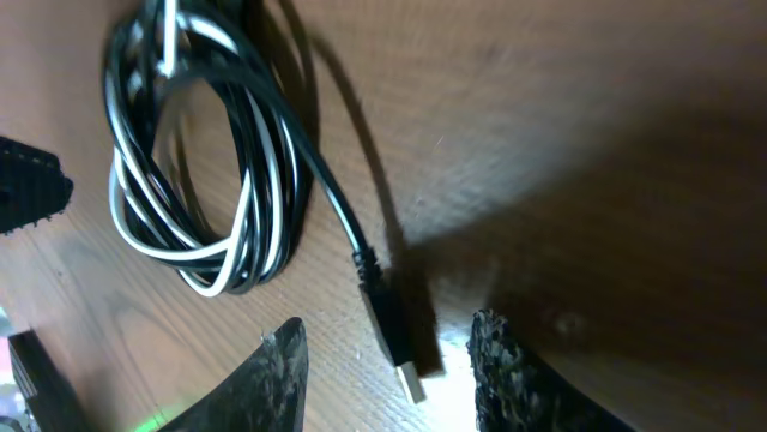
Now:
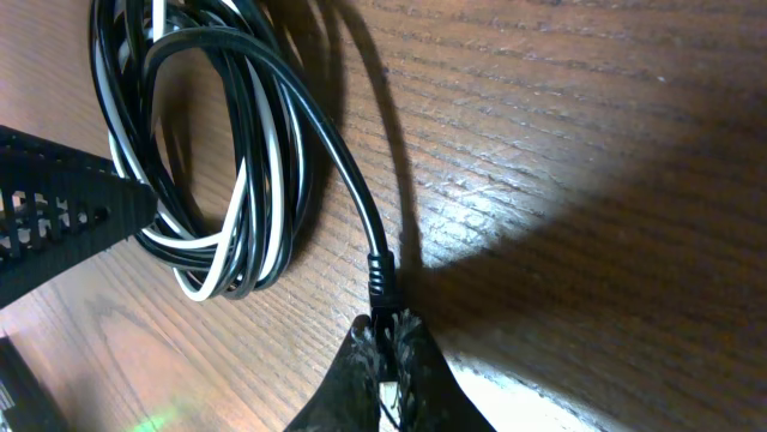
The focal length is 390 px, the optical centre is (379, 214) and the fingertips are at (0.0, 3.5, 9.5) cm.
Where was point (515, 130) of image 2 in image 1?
[464, 155]
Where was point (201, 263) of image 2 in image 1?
[211, 264]
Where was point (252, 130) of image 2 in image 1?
[254, 152]
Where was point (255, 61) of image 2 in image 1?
[255, 94]
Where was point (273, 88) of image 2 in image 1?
[271, 117]
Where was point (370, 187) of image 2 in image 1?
[350, 201]
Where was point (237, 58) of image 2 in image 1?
[239, 90]
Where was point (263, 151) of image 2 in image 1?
[264, 170]
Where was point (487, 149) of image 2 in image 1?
[441, 170]
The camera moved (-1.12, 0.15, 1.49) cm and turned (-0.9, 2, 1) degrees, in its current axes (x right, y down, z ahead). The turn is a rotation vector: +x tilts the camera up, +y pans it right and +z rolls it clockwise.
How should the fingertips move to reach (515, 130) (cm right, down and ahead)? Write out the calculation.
Match in image 1: (464, 155)
Lens distortion: small
Without the rotation = (464, 155) rotated by (0.9, -2, -1) degrees = (449, 148)
Parallax in x = 449 − 515 = -66 px
Pixels from centre = 449 − 379 = 70 px
Depth = (focal length × move right − pixels from centre × move ahead) / parallax = (390 × (-1.12) − 70 × 1.49) / (-66) = (-436.8 − 104.3) / (-66) = -541.1 / (-66) = 8.2 cm
Right of the camera = (x − centre x) × depth / focal length = (515 − 379) × 8.2 / 390 = 2.9 cm
Down from the camera = (y − centre y) × depth / focal length = (130 − 214) × 8.2 / 390 = -1.8 cm
From the fingertips = (right, down, depth) − fingertips = (2.9, -1.8, 8.2) − (0.0, 3.5, 9.5) = (2.9, -5.3, -1.3) cm
If I closed now, would that point be between the fingertips? no
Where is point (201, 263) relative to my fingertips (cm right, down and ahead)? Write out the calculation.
Match in image 1: (211, 264)
Lens distortion: small
Without the rotation = (211, 264) rotated by (0.9, -2, -1) degrees = (196, 262)
Parallax in x = 196 − 201 = -5 px, too small to triangulate
Estimated depth ≈ 13.4 cm
Right of the camera = (x − centre x) × depth / focal length = (201 − 379) × 13.4 / 390 = -6.1 cm
Down from the camera = (y − centre y) × depth / focal length = (263 − 214) × 13.4 / 390 = 1.7 cm
From the fingertips = (right, down, depth) − fingertips = (-6.1, 1.7, 13.4) − (0.0, 3.5, 9.5) = (-6.1, -1.8, 3.9) cm
If I closed now, would that point be between the fingertips? no
